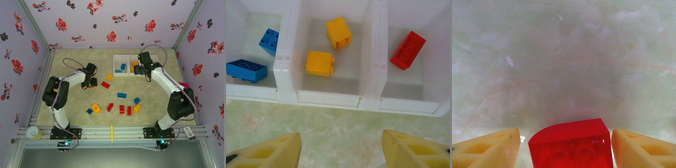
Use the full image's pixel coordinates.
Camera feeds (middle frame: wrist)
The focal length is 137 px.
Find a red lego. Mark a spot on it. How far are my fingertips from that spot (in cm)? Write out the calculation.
Where the fingertips would meet: pixel (341, 137), depth ≈ 9.3 cm
Red lego: pixel (407, 50), depth ≈ 23.9 cm
Ahead = object depth - fingertip depth = 23.9 - 9.3 = 14.6 cm
Right of the fingertips ≈ 11.9 cm
Down from the fingertips ≈ -9.6 cm
Straight-line distance = √(ahead² + right² + down²) = √(14.6² + 11.9² + (-9.6)²) = 21.1 cm
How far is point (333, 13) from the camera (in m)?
0.247
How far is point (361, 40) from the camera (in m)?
0.261
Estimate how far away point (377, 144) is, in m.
0.231
